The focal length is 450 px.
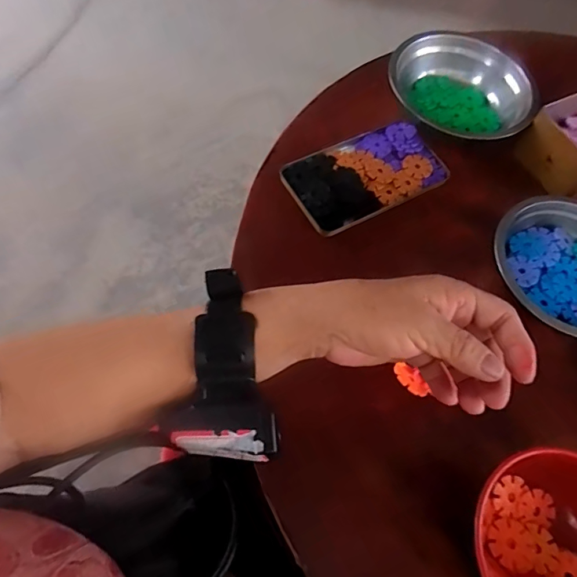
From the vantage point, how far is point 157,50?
4.080 ft

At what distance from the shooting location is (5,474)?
0.865 ft

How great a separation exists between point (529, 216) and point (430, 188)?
0.099 meters

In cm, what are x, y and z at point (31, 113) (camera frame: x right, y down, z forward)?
(-64.7, -44.1, 113.3)

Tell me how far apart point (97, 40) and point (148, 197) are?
1.749ft

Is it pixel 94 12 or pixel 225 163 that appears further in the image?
pixel 94 12

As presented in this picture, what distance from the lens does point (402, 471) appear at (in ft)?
1.187

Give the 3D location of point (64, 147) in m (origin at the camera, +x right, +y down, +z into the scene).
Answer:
(-0.553, -0.348, 1.109)

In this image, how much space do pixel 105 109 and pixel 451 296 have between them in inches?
45.64

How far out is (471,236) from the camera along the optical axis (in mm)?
458

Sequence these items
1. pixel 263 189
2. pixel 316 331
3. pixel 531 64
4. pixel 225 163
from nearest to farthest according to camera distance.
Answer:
1. pixel 316 331
2. pixel 263 189
3. pixel 531 64
4. pixel 225 163

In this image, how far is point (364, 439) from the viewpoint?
0.370 m

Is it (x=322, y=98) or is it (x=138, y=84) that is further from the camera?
(x=138, y=84)

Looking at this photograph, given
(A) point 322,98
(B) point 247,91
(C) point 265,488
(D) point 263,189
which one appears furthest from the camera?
(B) point 247,91

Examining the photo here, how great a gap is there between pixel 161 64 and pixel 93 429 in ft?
3.969

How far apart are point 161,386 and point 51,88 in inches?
47.53

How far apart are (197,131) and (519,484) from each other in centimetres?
106.6

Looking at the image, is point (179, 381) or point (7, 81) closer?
point (179, 381)

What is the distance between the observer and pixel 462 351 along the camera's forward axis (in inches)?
10.06

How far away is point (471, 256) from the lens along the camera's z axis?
0.448 m

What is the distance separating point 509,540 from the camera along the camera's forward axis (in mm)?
324

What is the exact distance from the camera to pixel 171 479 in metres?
0.354

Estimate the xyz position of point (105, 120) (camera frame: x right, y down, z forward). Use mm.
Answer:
(-469, -430, 1154)
